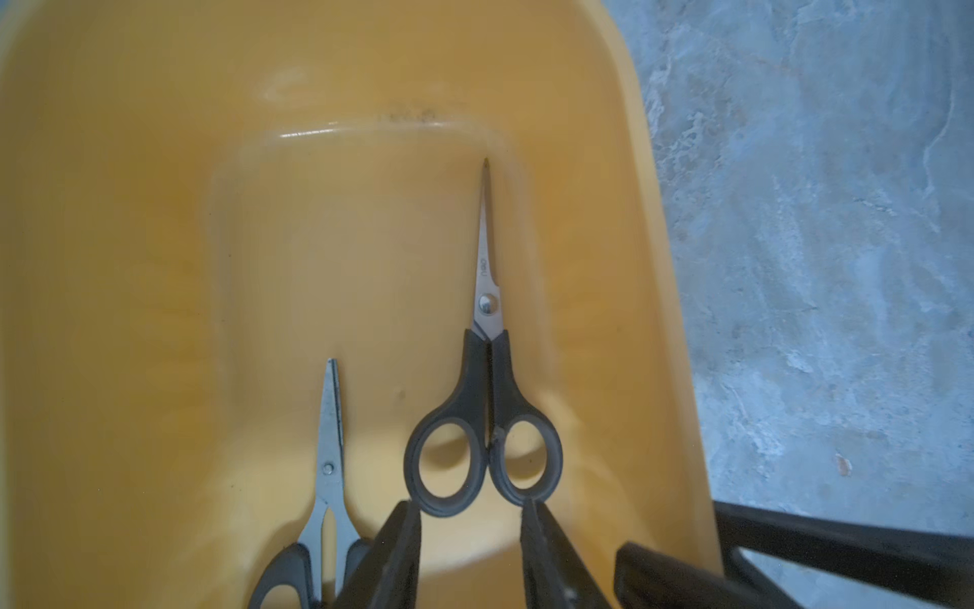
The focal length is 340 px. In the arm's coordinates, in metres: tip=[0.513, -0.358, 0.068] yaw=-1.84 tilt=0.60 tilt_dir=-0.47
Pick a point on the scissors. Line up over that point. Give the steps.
Scissors: pixel (485, 404)
Spot straight below the gripper: (467, 469)
Gap right in the image ~ 0.008 m
Gap up in the image ~ 0.021 m
Image right, in the arm's axes = (cos(yaw), sin(yaw)) = (cos(-1.84), sin(-1.84)) = (-0.266, -0.964)
Image up, in the arm's axes = (-sin(yaw), cos(yaw)) = (0.964, -0.266)
Move = gap right * image right + gap up * image up = 0.008 * (-0.266, -0.964) + 0.021 * (0.964, -0.266) = (0.018, -0.013) m
Goal = tip + move = (0.513, -0.358) + (0.018, -0.013) = (0.531, -0.371) m
Distance to move = sqrt(0.018**2 + (-0.013)**2) = 0.022 m
Lined up before moving (within 0.02 m)? 0.022 >= 0.02, so no
